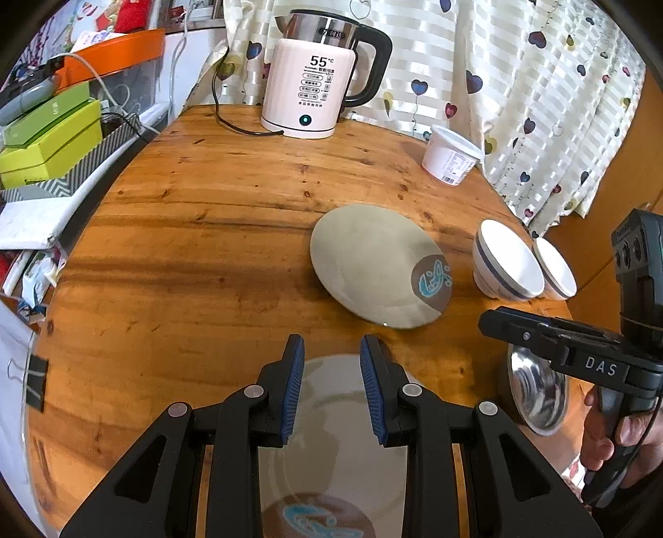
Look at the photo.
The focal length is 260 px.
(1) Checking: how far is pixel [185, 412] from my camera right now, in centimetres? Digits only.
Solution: 6.5
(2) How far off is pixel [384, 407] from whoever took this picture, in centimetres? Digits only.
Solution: 7.2
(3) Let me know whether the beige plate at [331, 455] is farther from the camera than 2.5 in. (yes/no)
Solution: yes
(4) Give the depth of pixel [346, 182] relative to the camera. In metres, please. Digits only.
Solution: 0.337
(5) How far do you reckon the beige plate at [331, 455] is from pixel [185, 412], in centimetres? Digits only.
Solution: 11.9
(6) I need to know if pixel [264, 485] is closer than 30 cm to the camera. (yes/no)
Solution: yes
